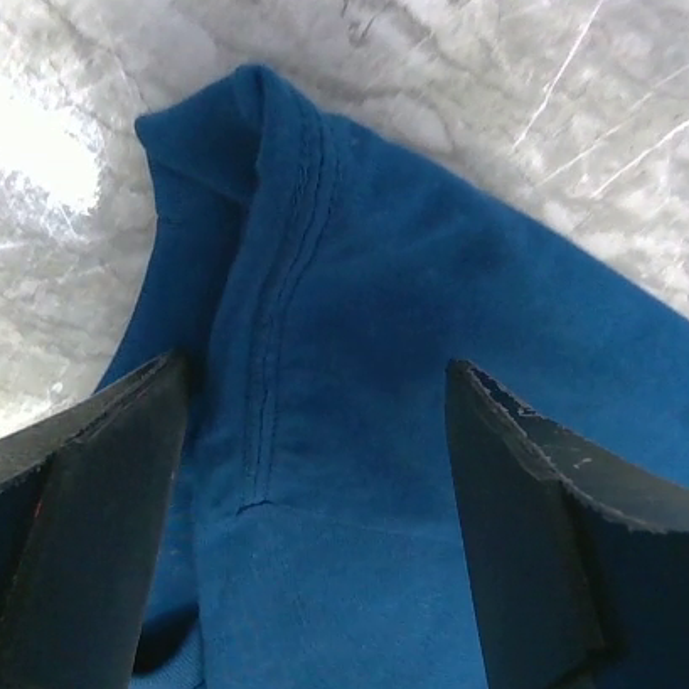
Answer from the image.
Q1. Please find the distance between the blue cloth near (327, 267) and the gripper's fingertips.
A1. Something like 2.4 cm.

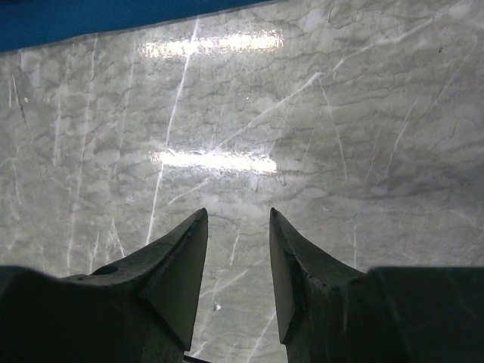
Q2. Please find the distance between the blue cloth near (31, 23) and the gripper's fingertips.
A2. Something like 22.0 cm.

